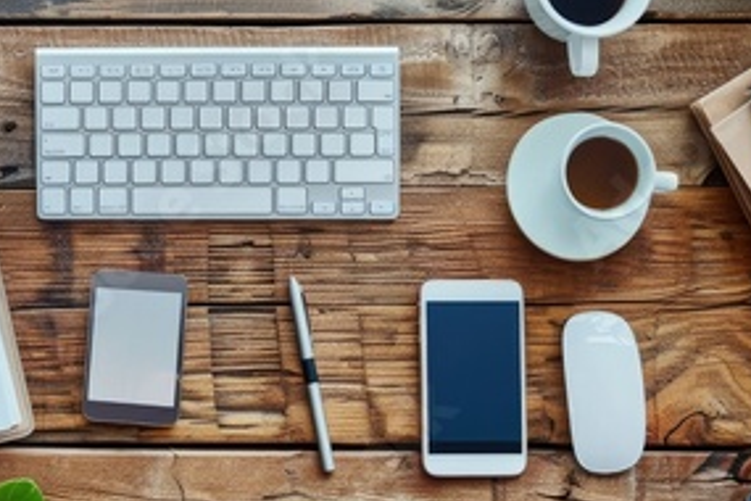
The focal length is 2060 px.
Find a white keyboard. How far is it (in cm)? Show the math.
Position in the image: (217, 133)
Edge pixels: (38, 133), (399, 133)
Apparent span = 399 - 38 = 361 px
Physical span: about 27.2 cm
Depth = focal length * physical span / apparent span = 2060 * 27.2 / 361 = 155.2 cm
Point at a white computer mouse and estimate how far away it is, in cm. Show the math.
Position in the image: (604, 391)
Edge pixels: (596, 312), (612, 470)
Apparent span = sqrt((612 - 596)^2 + (470 - 312)^2) = 159 px
Physical span: about 11.9 cm
Depth = focal length * physical span / apparent span = 2060 * 11.9 / 159 = 154.2 cm
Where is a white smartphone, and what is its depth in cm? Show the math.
Position in the image: (472, 378)
Edge pixels: (470, 280), (475, 475)
Apparent span = sqrt((475 - 470)^2 + (475 - 280)^2) = 195 px
Physical span: about 14.6 cm
Depth = focal length * physical span / apparent span = 2060 * 14.6 / 195 = 154.2 cm
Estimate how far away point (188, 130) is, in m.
1.55
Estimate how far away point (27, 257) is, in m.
1.57
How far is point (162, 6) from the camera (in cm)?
158.9
